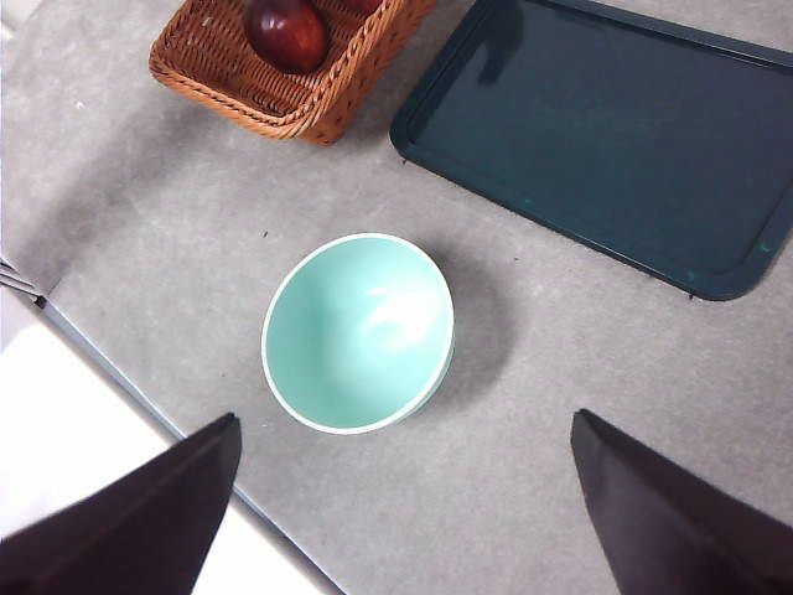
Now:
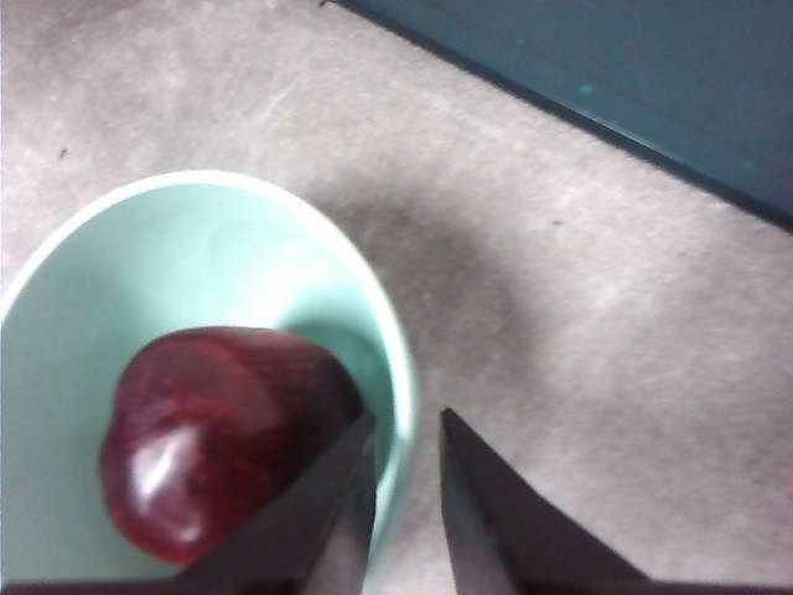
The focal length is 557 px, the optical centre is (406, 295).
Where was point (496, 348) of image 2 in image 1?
[489, 315]
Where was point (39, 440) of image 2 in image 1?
[282, 352]
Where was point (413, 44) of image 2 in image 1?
[449, 180]
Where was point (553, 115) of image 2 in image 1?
[514, 212]
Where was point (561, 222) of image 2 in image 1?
[518, 258]
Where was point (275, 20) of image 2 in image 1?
[380, 169]
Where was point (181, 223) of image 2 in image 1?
[351, 256]
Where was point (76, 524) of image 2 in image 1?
[297, 390]
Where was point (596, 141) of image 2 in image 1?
[533, 223]
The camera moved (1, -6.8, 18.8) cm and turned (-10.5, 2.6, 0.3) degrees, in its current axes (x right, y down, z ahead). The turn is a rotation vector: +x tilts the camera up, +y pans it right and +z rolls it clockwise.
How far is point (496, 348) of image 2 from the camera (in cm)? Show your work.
Same point in image 1: (489, 315)
Lens distortion: small
Without the rotation = (489, 315) rotated by (10.5, -2.6, -0.3) degrees = (464, 212)
Parallax in y = 212 - 348 = -136 px
Pixels from centre = 212 - 295 = -83 px
Depth = (focal length * move down - pixels from centre * move ahead) / parallax = (557 * (-6.8) - (-83) * 18.8) / (-136) = (-3787.6 - (-1560.4)) / (-136) = -2227.2 / (-136) = 16.4 cm
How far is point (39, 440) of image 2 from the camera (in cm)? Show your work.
Same point in image 1: (282, 352)
Lens distortion: small
Without the rotation = (282, 352) rotated by (10.5, -2.6, -0.3) degrees = (255, 250)
Parallax in x = 255 - 39 = 216 px
Pixels from centre = 255 - 406 = -151 px
Depth = (focal length * move right - pixels from centre * move ahead) / parallax = (557 * 1 - (-151) * 18.8) / 216 = (557 - (-2838.8)) / 216 = 3395.8 / 216 = 15.7 cm
